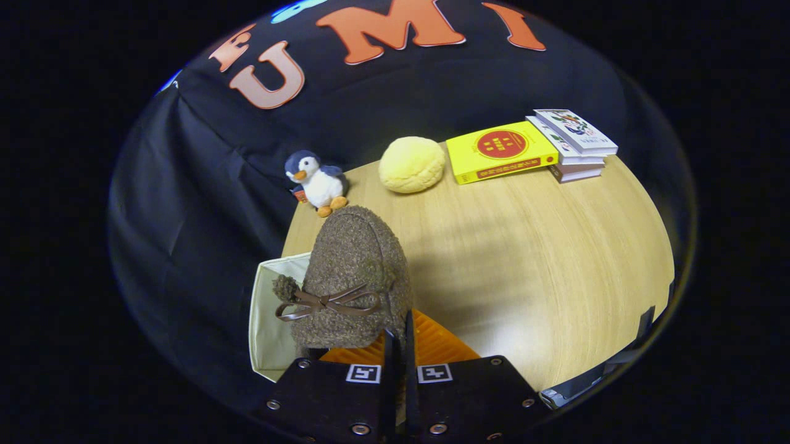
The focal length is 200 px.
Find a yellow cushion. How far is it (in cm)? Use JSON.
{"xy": [411, 164], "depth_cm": 43.8}
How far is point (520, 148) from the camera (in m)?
0.40
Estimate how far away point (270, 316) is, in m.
0.29
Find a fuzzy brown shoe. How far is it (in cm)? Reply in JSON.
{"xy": [355, 277], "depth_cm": 13.2}
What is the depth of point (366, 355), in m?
0.09
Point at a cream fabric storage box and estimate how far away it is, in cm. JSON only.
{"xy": [267, 320], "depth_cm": 28.5}
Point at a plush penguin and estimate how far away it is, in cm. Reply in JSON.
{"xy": [318, 182], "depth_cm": 53.7}
